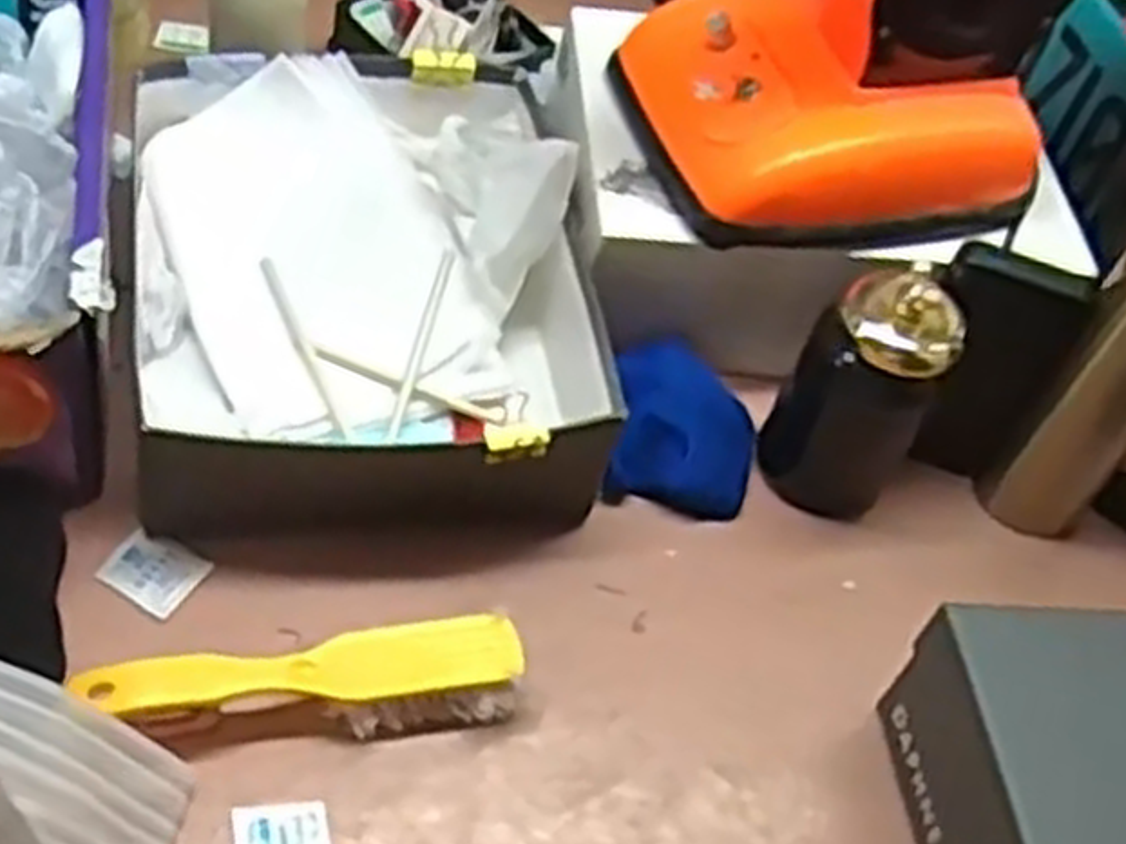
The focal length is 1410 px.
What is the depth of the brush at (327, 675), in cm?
70.9
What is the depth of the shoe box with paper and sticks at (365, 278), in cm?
83.7
